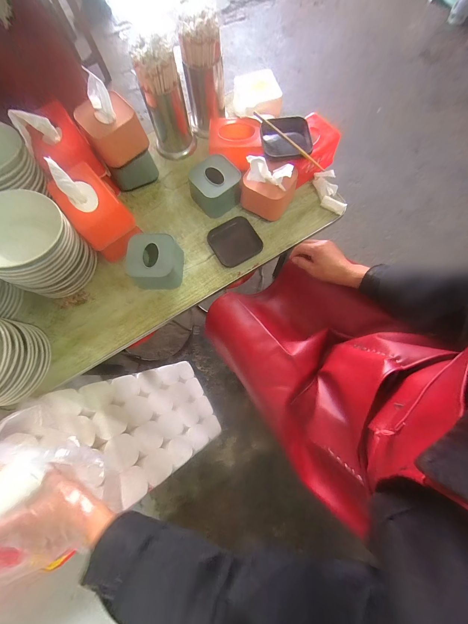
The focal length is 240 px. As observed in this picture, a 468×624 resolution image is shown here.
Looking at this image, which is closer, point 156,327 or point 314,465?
point 314,465

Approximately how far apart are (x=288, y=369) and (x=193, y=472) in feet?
2.27

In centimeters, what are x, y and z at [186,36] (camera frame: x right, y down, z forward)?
(-10.0, -58.0, 50.3)

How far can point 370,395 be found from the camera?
0.35 m

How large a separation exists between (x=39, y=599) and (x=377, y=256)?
1421 mm

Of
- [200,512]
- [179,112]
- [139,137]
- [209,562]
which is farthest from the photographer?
[200,512]

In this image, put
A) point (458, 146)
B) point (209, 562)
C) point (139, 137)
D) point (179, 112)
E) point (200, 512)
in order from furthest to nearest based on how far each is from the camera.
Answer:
point (458, 146) → point (200, 512) → point (179, 112) → point (139, 137) → point (209, 562)

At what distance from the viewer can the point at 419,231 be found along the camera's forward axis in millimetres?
1089

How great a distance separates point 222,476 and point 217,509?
10.9 centimetres

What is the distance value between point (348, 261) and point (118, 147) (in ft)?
1.89

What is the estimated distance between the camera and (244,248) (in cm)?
60.1

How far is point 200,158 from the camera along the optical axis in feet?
2.29

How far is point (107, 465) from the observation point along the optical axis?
1.753 ft

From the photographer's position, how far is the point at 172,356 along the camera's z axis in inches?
39.79

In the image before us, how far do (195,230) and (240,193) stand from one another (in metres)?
0.15

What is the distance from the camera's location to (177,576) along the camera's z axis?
0.27 meters

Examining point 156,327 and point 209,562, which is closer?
point 209,562

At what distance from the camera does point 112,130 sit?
51.2cm

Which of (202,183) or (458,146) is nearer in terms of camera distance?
(202,183)

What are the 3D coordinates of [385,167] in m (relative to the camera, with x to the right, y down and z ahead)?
(0.739, -0.706, 1.164)

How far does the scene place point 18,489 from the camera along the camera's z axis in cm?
36.6

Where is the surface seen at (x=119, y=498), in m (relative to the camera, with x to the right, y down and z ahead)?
(-0.250, 0.409, 0.524)

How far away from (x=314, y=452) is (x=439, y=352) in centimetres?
25.7
